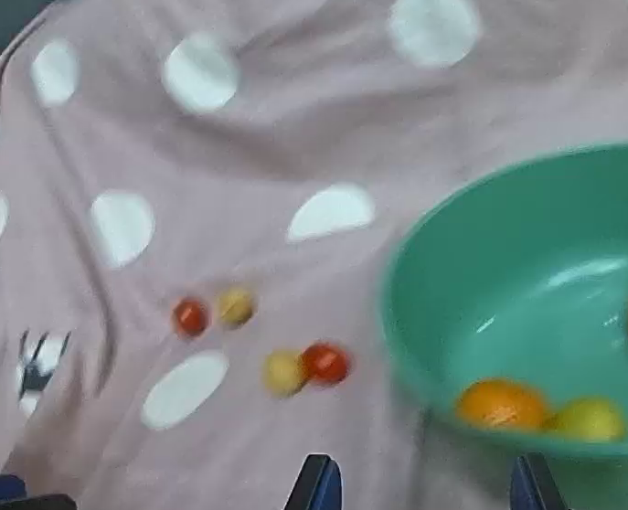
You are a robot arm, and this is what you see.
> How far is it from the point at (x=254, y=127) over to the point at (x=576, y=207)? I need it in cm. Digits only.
27.9
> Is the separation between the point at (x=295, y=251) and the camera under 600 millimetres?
yes
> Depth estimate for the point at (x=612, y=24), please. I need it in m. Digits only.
0.383
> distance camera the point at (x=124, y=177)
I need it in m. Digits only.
0.511
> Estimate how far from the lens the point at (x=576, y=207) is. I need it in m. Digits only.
0.285
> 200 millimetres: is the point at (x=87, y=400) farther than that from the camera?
yes
